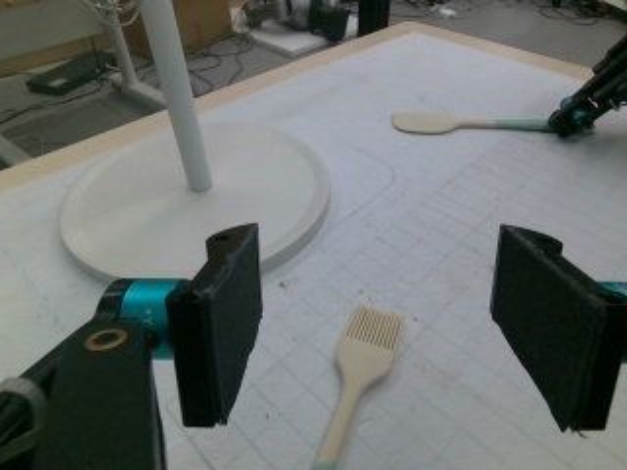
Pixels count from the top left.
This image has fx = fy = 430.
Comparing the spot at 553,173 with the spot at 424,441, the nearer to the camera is the spot at 424,441.
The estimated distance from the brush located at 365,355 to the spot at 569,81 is 49 cm.
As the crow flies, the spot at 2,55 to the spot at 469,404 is 191 cm.
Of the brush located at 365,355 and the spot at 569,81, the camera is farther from the spot at 569,81.
